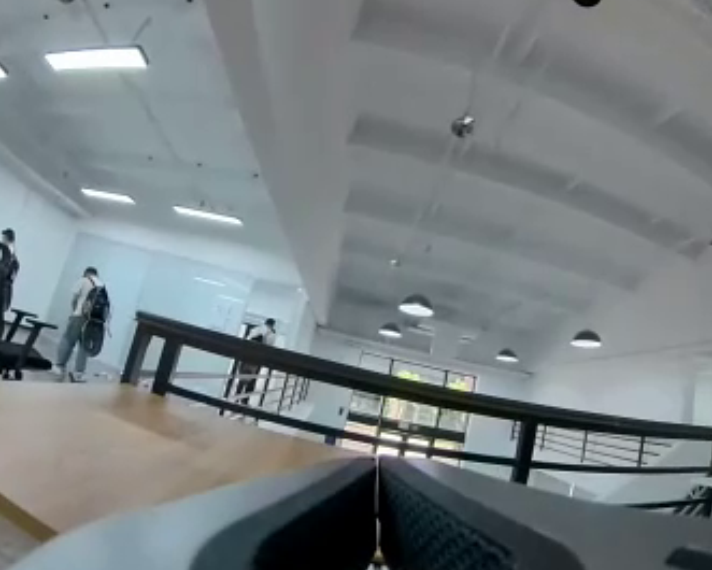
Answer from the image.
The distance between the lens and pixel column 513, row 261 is 5.42 metres.
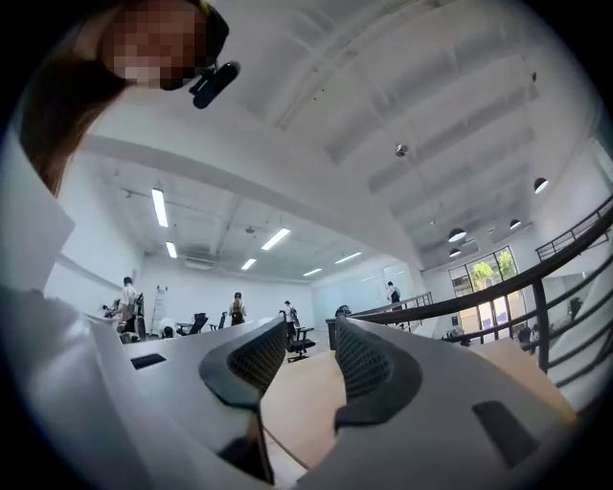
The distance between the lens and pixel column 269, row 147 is 1.53 metres.
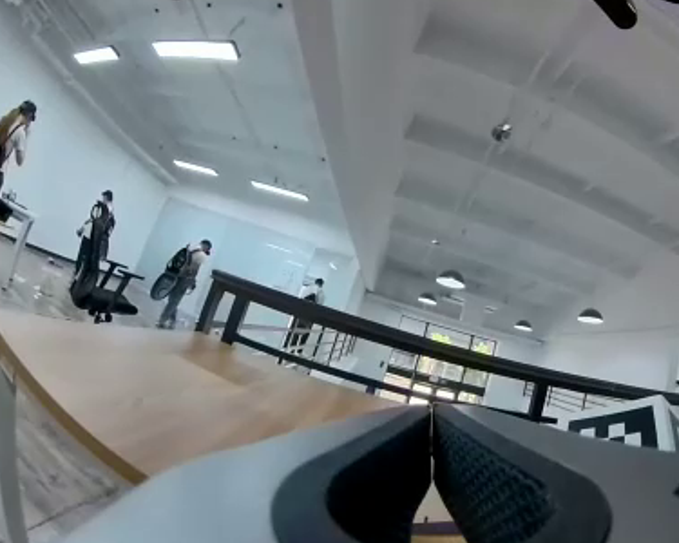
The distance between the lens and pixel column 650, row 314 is 3.18 metres.
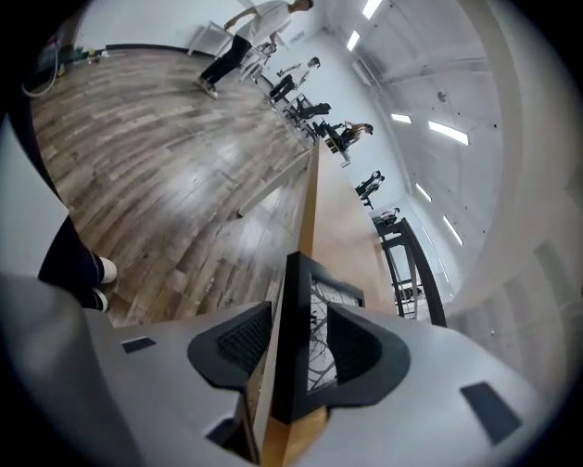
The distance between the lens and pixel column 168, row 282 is 0.54 metres.
